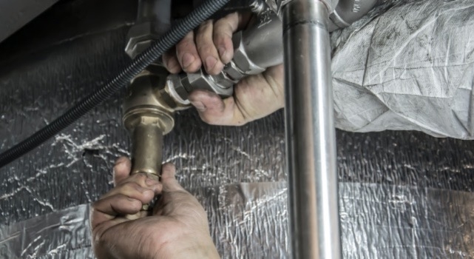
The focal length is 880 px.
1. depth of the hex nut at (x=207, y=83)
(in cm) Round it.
115 cm.
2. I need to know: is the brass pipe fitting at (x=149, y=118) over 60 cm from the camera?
Yes.
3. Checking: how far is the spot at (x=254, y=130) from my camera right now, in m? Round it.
1.24 m.
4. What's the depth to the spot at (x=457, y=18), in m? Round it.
1.00 m.
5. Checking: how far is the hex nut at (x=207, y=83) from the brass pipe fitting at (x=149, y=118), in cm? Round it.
9 cm.
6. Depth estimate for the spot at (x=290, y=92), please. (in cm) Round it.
85 cm.
